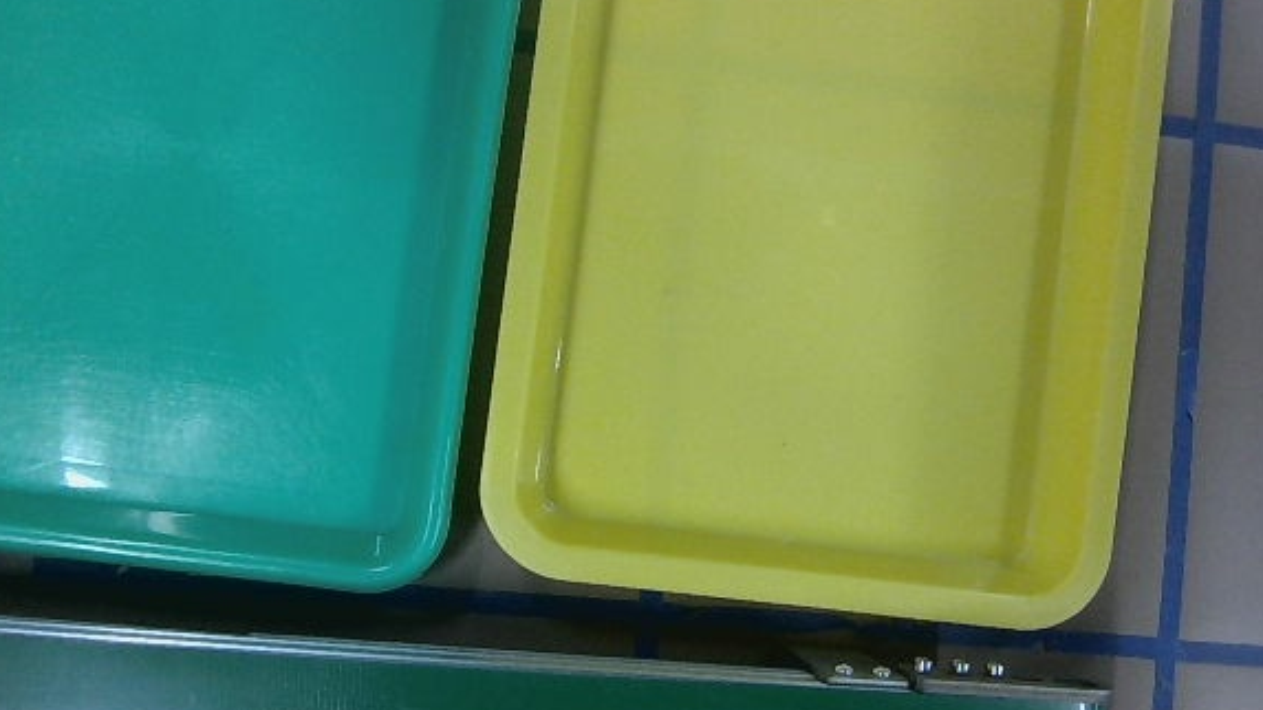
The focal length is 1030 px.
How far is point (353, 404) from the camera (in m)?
0.42
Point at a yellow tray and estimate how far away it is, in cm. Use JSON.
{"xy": [825, 281], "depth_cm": 44.6}
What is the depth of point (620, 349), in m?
0.43
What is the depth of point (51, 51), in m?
0.41
